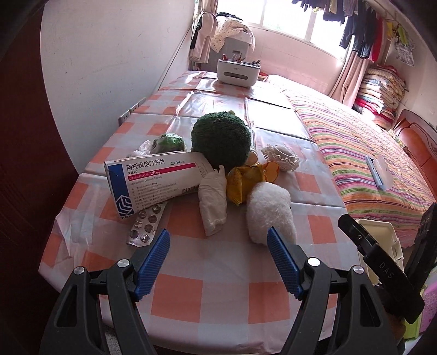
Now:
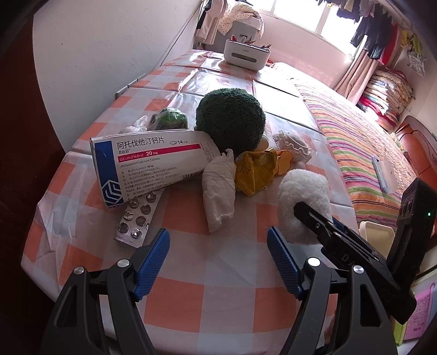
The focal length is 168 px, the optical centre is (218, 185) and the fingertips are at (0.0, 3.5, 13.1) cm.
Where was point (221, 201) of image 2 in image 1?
[214, 209]
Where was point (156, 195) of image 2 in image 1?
[161, 207]
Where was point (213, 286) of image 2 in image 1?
[210, 282]
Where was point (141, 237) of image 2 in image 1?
[149, 241]
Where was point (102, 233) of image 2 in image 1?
[116, 240]
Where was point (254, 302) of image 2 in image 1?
[248, 296]
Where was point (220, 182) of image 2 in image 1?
[213, 194]
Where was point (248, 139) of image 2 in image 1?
[236, 156]
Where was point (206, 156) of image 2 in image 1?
[201, 172]
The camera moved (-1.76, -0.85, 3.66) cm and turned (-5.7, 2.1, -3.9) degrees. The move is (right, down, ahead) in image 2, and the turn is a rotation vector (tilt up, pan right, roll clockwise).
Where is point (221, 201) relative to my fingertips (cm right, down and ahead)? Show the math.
In image 1: (214, 209)
Lens distortion: small
Without the rotation = (214, 209) rotated by (5.7, -2.1, 3.9) degrees = (207, 192)
Parallax in x = 207 − 221 = -14 px
Pixels from centre = 207 − 218 = -11 px
Depth = (focal length × move right − pixels from centre × move ahead) / parallax = (168 × (-1.76) − (-11) × 3.66) / (-14) = (-295.68 − (-40.26)) / (-14) = -255.42 / (-14) = 18.2 cm
Right of the camera = (x − centre x) × depth / focal length = (221 − 218) × 18.2 / 168 = 0.3 cm
Down from the camera = (y − centre y) × depth / focal length = (201 − 185) × 18.2 / 168 = 1.7 cm
Offset = (right, down, depth) − fingertips = (0.3, 1.7, 18.2) − (0.0, 3.5, 13.1) = (0.3, -1.8, 5.1) cm
Would closing now pinch that exact spot? no
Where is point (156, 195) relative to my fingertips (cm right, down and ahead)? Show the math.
In image 1: (161, 207)
Lens distortion: small
Without the rotation = (161, 207) rotated by (5.7, -2.1, 3.9) degrees = (154, 186)
Parallax in y = 186 − 195 = -9 px, too small to triangulate
Depth ≈ 18.2 cm
Right of the camera ≈ -7.0 cm
Down from the camera ≈ 1.2 cm
Offset = (right, down, depth) − fingertips = (-7.0, 1.2, 18.2) − (0.0, 3.5, 13.1) = (-7.0, -2.3, 5.1) cm
Would closing now pinch that exact spot? no
